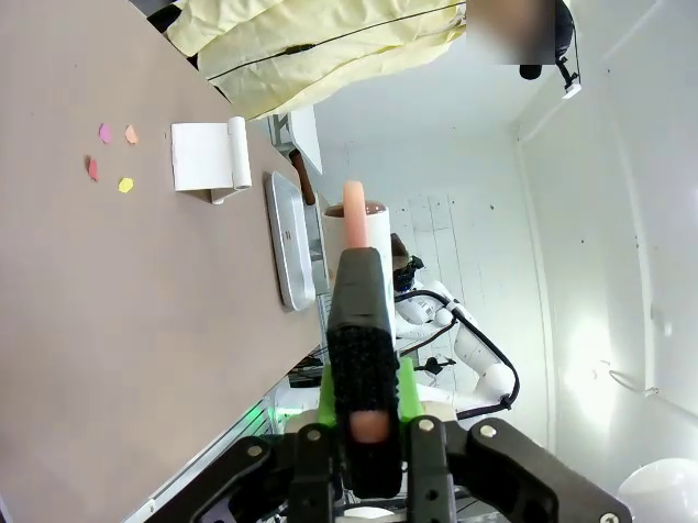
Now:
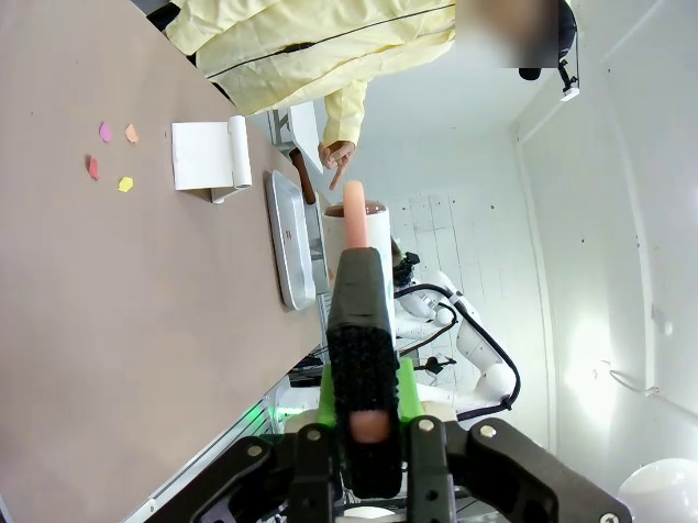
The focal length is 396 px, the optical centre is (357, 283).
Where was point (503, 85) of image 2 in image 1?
[503, 84]
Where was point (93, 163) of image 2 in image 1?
[93, 164]
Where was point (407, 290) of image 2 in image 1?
[407, 295]
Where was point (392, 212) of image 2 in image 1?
[392, 213]
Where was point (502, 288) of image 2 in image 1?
[502, 288]
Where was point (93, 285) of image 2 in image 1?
[93, 286]
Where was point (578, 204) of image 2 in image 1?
[578, 205]
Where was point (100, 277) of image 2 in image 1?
[100, 278]
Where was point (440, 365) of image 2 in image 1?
[439, 365]
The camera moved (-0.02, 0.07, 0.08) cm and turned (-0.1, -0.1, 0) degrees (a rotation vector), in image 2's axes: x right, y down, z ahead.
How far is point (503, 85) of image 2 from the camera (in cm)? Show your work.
In image 1: (503, 84)
Lens distortion: too large to triangulate
Estimated depth ≈ 291.8 cm
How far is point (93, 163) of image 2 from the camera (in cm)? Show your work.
In image 1: (93, 164)
Lens distortion: too large to triangulate
Estimated depth ≈ 32.9 cm
